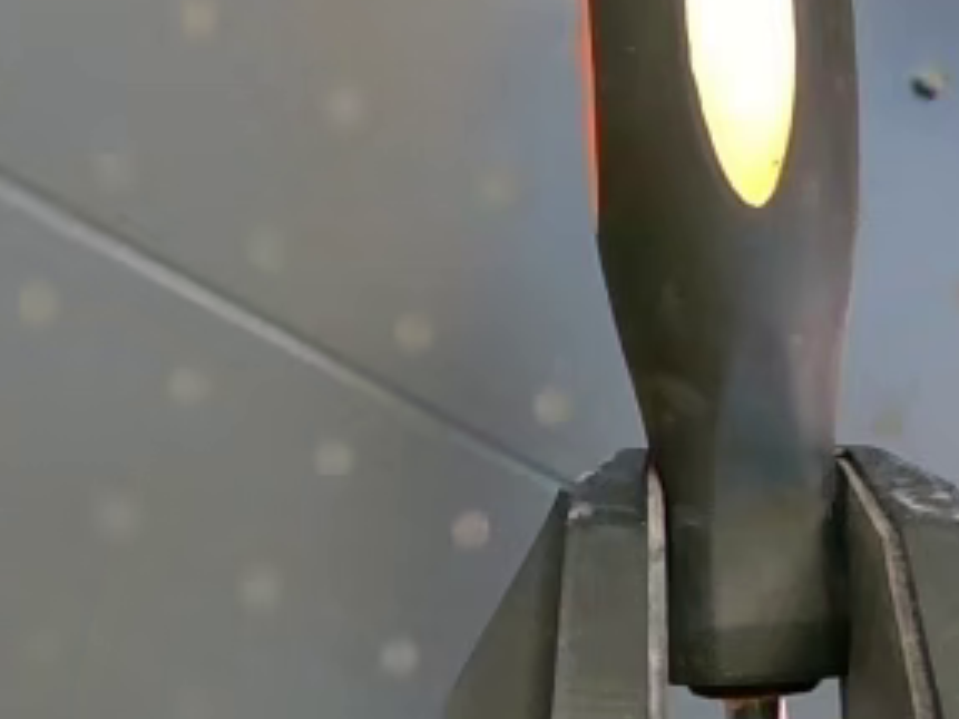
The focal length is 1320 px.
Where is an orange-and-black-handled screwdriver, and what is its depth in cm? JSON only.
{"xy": [716, 11], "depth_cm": 11.0}
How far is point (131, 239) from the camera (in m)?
0.192
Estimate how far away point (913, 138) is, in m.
0.205
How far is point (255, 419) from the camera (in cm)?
20.1
